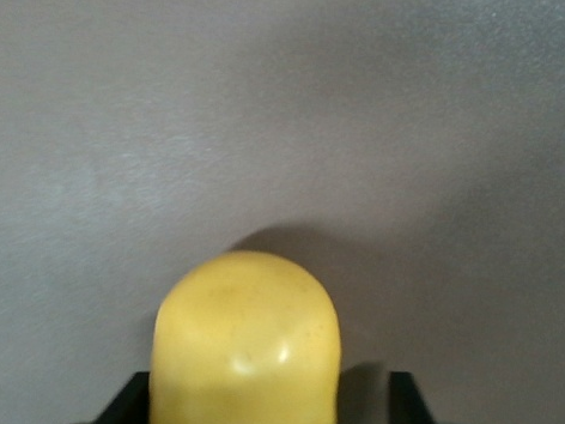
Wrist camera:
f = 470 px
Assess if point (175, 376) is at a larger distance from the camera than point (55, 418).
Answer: No
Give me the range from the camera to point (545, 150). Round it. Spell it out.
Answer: Five inches
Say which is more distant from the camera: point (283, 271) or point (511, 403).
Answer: Point (511, 403)
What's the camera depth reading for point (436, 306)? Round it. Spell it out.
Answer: Six inches
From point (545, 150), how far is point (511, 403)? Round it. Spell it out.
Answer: Three inches
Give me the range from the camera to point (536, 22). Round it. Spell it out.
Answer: Five inches
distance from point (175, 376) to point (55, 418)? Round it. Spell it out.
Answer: Three inches
